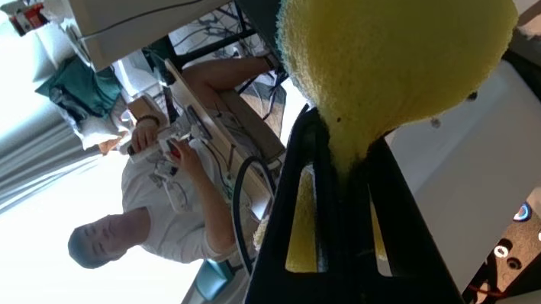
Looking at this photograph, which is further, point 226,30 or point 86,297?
point 86,297

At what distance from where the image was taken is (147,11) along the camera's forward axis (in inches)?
58.98

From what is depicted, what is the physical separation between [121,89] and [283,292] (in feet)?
13.646

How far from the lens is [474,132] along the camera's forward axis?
0.258 metres

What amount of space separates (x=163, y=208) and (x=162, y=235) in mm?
121

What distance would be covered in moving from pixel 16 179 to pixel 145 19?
325.3 cm

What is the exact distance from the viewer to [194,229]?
2072 millimetres

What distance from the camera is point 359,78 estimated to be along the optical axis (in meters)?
0.102

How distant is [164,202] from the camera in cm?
207.5

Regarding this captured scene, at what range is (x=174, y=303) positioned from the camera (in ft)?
12.846

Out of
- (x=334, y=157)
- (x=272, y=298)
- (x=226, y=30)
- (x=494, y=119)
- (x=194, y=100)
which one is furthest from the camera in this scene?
(x=226, y=30)

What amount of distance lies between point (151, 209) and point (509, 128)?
195.1 centimetres

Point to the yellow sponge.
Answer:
[394, 14]

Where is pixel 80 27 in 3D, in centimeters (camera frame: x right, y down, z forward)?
(-54.5, -35.7, 142.5)

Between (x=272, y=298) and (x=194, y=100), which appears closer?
(x=272, y=298)

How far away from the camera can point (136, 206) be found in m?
2.110

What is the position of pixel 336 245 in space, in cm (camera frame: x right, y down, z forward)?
(1.2, 1.8, 9.2)

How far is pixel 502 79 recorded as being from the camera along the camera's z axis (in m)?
0.293
